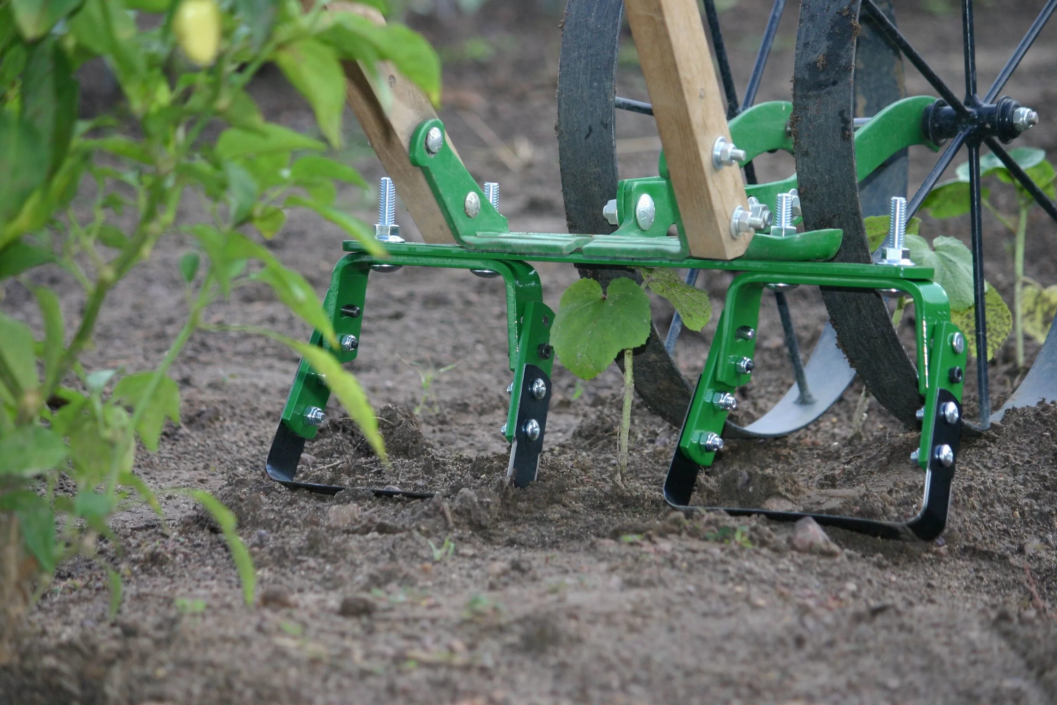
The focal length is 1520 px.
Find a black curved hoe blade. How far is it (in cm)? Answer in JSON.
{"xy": [867, 526], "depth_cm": 78.5}
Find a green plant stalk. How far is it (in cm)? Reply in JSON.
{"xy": [1019, 286], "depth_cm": 114.6}
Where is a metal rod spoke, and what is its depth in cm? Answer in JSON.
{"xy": [979, 284], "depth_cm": 94.2}
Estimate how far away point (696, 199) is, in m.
0.80
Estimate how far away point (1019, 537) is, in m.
0.86
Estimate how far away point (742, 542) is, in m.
0.78
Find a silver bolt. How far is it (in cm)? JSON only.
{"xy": [896, 236], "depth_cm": 81.1}
